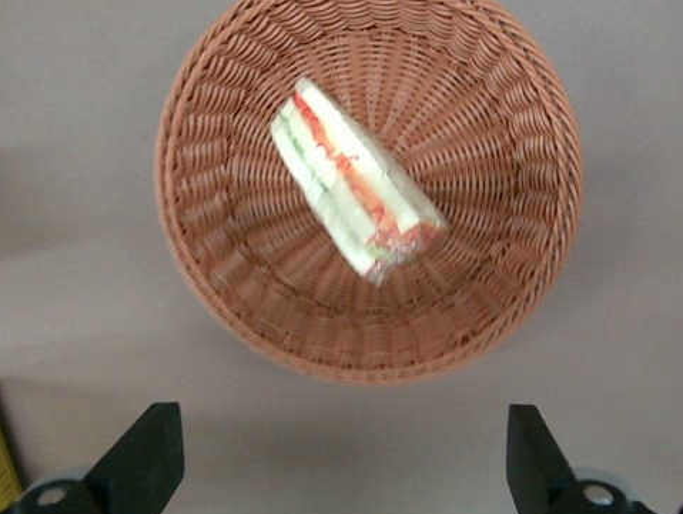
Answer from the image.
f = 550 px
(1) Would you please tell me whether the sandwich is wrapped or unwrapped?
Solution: The sandwich appears to be wrapped in clear plastic.
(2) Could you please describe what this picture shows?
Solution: A wrapped sandwich lies in a round reddish-brown wicker basket on a plain grey surface, with two black gripper fingers at the bottom of the view.
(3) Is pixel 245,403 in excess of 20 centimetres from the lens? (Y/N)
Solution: Y.
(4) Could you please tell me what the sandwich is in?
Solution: A round wicker basket
